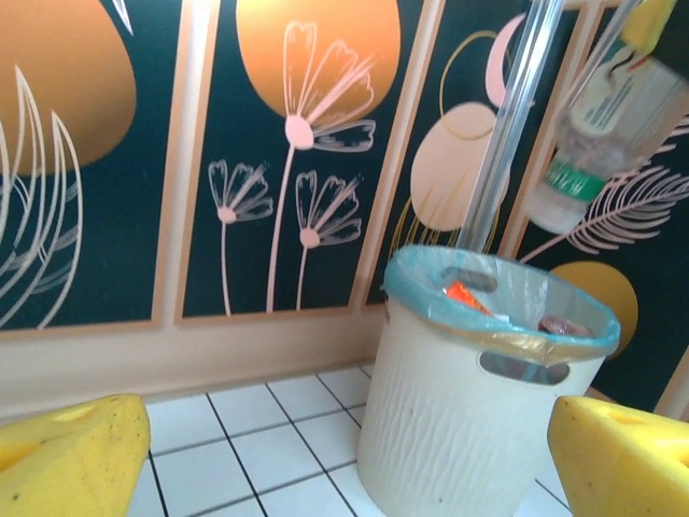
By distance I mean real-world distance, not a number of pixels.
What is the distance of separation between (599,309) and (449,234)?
414 millimetres

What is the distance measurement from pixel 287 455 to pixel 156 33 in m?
0.550

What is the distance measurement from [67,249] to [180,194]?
5.90 inches

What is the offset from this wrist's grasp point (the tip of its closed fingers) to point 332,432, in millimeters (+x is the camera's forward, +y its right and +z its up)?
(546, -17, -224)

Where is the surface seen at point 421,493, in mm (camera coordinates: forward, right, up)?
(484, 90, -266)

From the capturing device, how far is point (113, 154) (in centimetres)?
50.5

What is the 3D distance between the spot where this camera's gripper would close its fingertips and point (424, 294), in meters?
0.347

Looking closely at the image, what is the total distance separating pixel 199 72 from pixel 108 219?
0.214 metres

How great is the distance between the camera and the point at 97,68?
465 millimetres

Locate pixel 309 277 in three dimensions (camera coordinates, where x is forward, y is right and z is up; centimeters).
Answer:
(73.6, -5.7, -2.8)

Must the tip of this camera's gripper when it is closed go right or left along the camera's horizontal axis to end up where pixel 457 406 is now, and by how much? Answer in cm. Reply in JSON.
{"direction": "right", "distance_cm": 11.5}

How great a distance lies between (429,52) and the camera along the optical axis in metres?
0.693

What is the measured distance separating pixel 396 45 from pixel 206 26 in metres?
0.294

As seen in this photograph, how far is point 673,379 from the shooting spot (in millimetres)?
637

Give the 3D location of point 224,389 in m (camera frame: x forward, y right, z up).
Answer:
(0.676, -0.188, -0.204)

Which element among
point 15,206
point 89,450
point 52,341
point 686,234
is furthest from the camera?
point 686,234

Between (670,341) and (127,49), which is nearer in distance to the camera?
(127,49)

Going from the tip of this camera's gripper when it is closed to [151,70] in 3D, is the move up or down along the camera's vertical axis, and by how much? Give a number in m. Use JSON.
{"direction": "up", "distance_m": 0.256}

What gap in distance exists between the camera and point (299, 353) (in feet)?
2.586

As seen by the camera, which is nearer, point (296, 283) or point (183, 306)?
point (183, 306)

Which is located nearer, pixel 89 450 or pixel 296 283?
pixel 89 450

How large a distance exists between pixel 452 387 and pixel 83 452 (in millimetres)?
401

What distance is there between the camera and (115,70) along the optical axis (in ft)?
1.557

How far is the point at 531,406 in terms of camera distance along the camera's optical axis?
418mm

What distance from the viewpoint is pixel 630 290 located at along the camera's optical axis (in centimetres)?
68.5

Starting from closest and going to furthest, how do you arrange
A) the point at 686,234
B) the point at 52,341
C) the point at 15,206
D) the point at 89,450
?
the point at 89,450, the point at 15,206, the point at 52,341, the point at 686,234

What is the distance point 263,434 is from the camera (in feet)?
1.981
